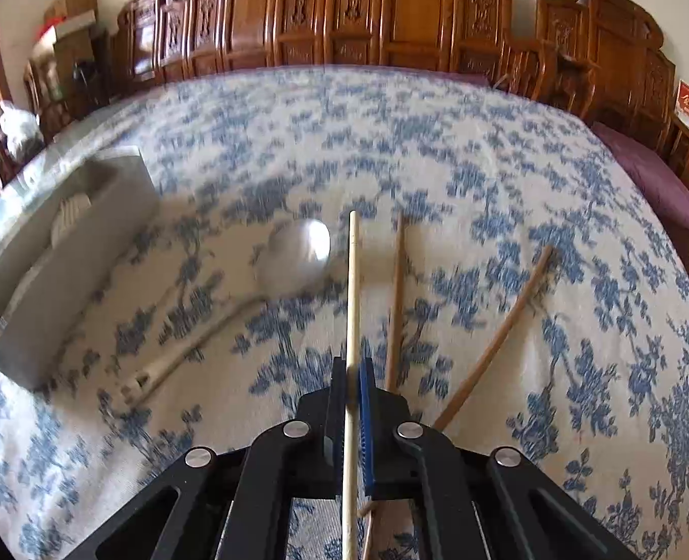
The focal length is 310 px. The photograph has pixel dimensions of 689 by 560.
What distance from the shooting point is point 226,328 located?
0.16m

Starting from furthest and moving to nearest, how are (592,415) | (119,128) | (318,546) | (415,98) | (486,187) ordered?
(119,128) > (415,98) > (486,187) > (592,415) > (318,546)

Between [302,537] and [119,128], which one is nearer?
[302,537]

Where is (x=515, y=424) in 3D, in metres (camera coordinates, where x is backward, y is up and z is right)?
(-0.120, -0.067, 0.080)

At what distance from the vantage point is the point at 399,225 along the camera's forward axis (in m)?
0.21

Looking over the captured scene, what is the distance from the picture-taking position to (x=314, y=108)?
0.37 m

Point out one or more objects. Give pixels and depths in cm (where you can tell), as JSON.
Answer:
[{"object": "metal spoon", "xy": [297, 253]}, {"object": "pale chopstick", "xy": [352, 278], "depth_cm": 15.4}]

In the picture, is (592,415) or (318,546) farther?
(592,415)

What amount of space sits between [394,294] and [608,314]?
0.15 m

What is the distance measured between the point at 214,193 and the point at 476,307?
220 mm

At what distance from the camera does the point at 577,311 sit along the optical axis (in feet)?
0.52

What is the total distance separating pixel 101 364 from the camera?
0.470 feet

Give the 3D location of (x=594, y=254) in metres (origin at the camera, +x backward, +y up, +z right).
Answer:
(-0.190, 0.022, 0.198)

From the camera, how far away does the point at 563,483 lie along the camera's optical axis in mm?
96

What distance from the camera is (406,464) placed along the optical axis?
68 millimetres

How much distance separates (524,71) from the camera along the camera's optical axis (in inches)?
23.29

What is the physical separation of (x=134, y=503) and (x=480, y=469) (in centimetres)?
8.5

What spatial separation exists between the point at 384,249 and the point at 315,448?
14.0cm
